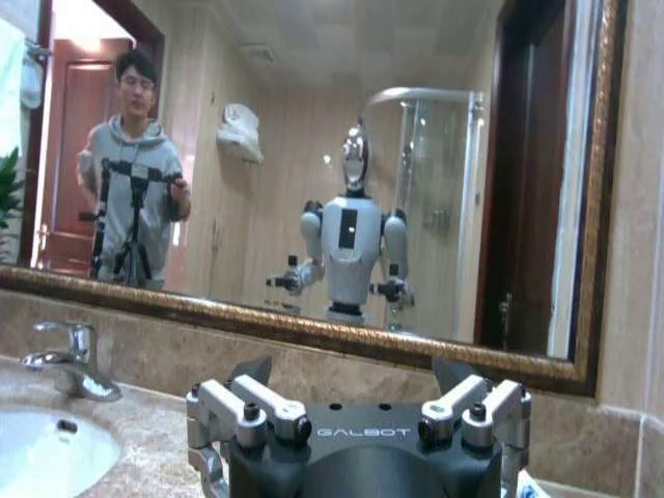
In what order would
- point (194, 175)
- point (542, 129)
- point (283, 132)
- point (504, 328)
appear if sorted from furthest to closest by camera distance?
1. point (283, 132)
2. point (194, 175)
3. point (504, 328)
4. point (542, 129)

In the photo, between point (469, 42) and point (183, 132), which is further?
point (469, 42)

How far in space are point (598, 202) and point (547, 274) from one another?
0.826m

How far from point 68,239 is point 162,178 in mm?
1060

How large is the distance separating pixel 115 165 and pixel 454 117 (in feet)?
6.982

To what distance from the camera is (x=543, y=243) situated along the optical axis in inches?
55.39

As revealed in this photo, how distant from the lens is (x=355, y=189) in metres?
1.576

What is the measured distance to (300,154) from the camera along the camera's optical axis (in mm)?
3333

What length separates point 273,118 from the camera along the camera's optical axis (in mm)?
3366

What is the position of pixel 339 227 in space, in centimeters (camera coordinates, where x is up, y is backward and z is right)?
(10.3, -156.6, 2.2)

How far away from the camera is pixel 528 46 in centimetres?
164.1

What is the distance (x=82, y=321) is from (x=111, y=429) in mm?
304

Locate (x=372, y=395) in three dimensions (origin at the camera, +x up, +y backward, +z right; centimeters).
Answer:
(-21.6, -70.2, 7.9)

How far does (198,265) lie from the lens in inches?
100.03

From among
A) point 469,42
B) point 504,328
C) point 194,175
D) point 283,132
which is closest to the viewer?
point 504,328

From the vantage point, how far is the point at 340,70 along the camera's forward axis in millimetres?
3167

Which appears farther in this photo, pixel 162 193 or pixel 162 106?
pixel 162 106

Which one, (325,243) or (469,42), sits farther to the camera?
(469,42)

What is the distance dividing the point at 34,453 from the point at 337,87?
321.0 cm

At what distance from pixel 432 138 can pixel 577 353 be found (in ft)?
6.712

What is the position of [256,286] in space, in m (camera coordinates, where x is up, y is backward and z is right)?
(-0.212, -3.244, -0.750)

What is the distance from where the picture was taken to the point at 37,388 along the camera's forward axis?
735 millimetres

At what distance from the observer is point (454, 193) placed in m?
2.525
